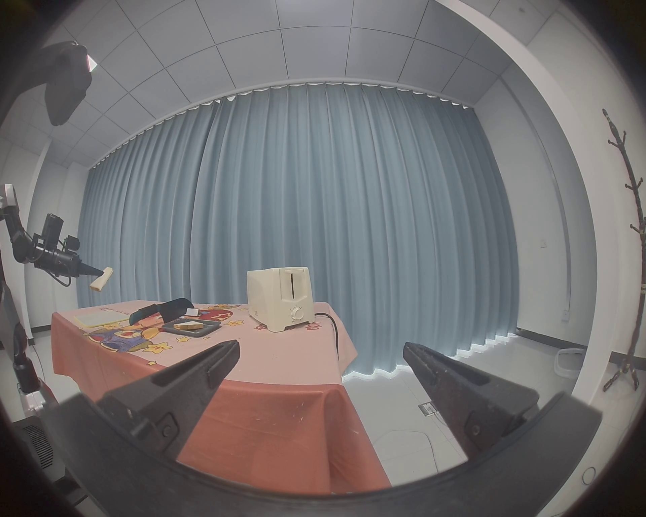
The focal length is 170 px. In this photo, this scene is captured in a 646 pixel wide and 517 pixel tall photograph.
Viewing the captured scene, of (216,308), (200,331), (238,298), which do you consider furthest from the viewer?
(238,298)

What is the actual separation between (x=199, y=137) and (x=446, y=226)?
2.523m

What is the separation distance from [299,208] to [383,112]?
133.4 centimetres

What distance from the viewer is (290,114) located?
1389 millimetres

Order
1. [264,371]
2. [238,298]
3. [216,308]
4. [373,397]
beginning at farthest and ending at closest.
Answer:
1. [238,298]
2. [373,397]
3. [216,308]
4. [264,371]

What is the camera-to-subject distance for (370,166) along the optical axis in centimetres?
134.4

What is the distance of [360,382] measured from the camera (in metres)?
1.197

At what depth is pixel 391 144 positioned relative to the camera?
135.2cm

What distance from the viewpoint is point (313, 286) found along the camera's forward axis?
1265 millimetres

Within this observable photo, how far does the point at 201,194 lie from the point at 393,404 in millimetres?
2204

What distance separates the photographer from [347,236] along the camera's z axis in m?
1.321

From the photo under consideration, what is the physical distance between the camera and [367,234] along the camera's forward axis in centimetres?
131.0

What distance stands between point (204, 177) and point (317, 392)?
1.779 metres

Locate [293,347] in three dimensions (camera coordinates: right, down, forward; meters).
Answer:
(-0.058, 0.178, 0.327)

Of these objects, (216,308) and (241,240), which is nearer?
(216,308)

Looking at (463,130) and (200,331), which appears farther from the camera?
(463,130)

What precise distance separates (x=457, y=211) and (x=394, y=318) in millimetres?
1103

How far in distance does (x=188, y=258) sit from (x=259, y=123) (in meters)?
1.417

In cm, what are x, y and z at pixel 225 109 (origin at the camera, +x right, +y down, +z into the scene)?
(-104.6, -162.0, 137.1)

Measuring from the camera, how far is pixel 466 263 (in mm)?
1287

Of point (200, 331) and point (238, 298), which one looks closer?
point (200, 331)

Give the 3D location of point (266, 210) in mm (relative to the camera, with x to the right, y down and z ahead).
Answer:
(-438, -381, 1318)

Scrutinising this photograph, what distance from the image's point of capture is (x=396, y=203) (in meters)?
1.326
